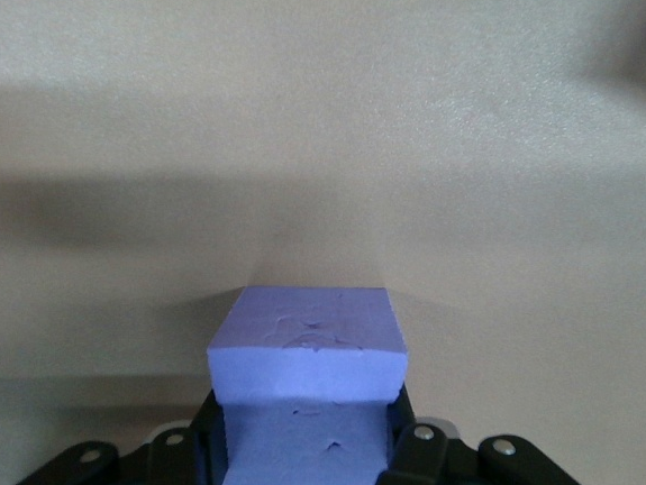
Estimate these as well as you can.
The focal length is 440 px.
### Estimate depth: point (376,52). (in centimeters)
16.5 centimeters

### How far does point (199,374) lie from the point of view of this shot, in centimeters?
19.1 centimeters

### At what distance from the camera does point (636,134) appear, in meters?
0.169 meters

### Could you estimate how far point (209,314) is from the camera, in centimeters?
18.5 centimeters

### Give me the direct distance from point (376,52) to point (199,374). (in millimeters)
152 millimeters

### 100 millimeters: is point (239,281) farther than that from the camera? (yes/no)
yes

